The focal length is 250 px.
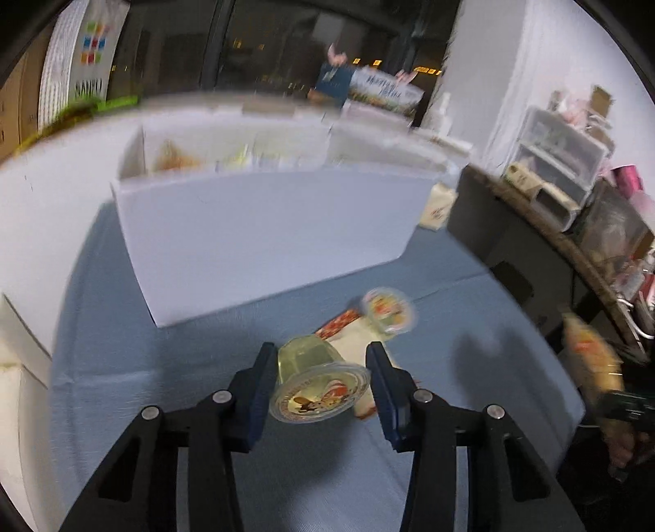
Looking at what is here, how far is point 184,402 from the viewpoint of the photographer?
13.6 centimetres

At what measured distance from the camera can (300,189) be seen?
0.155 metres

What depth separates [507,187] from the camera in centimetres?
51.7

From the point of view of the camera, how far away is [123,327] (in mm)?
156

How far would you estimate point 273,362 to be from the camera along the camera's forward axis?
0.349 ft

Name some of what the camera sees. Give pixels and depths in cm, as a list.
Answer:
- bench [123,368]: 13.4 cm
- flat beige packet [356,334]: 19.1 cm

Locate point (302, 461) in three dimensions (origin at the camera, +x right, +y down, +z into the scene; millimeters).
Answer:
(-13, 110, 128)

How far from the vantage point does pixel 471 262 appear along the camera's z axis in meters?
0.367

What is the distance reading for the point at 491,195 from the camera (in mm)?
736

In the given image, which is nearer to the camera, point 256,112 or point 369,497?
point 369,497

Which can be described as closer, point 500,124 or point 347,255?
point 347,255

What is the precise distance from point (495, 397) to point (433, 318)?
0.362ft

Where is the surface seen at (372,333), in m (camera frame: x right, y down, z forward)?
(0.039, 0.039, 0.195)

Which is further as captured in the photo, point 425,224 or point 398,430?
point 425,224

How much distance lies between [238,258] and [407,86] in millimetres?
864

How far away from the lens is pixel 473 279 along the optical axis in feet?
1.079

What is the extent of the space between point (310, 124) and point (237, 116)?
110mm

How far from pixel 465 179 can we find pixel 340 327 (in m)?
0.688
